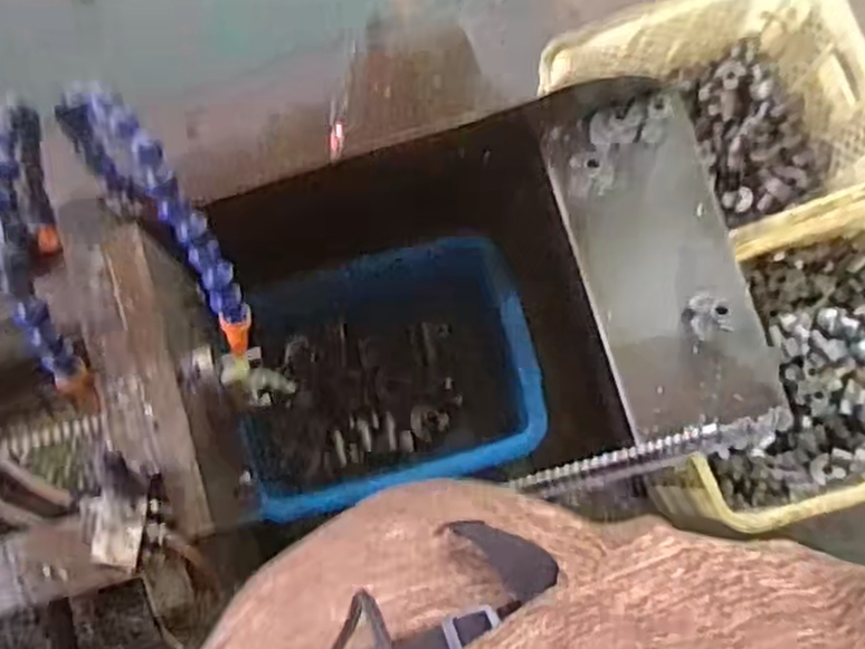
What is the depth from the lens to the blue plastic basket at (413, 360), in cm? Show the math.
Edges: (241, 431), (536, 352)
Physical size across the view ≈ 34.9 cm
Size in the image = √((536 - 241)² + (431 - 352)²) = 305 px
Focal length ≈ 820 px
Depth = focal length · physical size / size in the image = 820 · 34.9 / 305 = 93.8 cm
